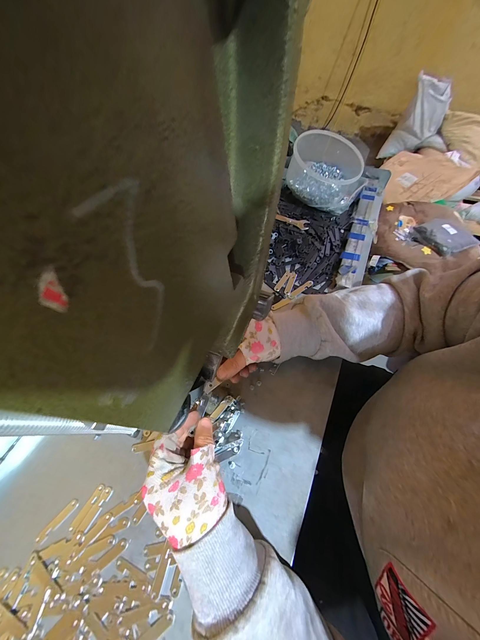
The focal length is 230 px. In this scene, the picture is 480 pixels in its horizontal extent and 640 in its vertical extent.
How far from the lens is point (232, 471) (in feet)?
0.95

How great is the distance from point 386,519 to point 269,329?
23.2 cm

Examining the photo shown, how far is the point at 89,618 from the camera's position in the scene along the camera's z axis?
0.771ft

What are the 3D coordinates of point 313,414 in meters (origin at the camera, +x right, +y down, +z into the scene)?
(0.102, 0.132, 0.316)

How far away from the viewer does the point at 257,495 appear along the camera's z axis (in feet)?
0.91

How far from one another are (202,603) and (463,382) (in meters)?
0.31

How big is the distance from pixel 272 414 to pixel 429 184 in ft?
6.10

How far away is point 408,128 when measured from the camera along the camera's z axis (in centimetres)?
155.7

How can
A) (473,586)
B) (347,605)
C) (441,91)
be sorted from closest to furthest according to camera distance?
1. (473,586)
2. (347,605)
3. (441,91)

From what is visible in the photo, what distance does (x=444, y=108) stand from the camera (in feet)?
4.79

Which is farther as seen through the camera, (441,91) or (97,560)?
(441,91)

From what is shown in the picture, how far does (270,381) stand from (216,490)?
0.16 meters

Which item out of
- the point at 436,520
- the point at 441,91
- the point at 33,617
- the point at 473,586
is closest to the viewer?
the point at 473,586

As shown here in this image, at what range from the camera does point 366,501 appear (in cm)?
25.8

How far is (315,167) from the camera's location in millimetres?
532

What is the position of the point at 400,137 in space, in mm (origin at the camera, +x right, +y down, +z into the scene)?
(1156, -1322, 1632)

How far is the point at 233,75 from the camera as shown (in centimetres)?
10.6

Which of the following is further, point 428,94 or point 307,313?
point 428,94

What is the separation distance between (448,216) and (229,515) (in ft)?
3.93

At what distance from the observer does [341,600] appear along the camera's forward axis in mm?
327

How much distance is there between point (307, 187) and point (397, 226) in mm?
605

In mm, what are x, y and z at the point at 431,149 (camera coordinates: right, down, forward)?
(1325, -1182, 1565)

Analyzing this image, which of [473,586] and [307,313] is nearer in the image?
[473,586]
